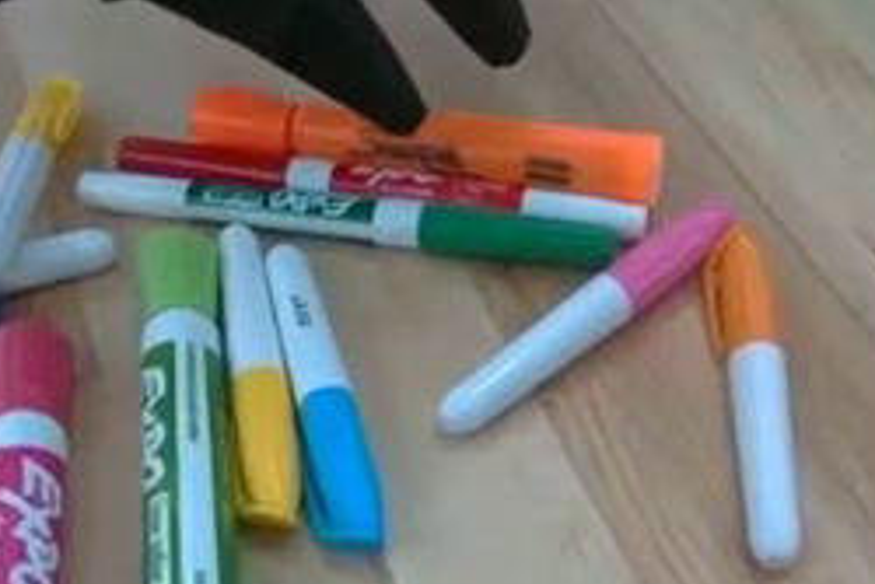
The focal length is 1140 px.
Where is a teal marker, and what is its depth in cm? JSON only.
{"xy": [467, 232], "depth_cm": 27.1}
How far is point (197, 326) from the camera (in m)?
0.248
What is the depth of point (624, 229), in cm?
27.0
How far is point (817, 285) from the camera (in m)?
0.270
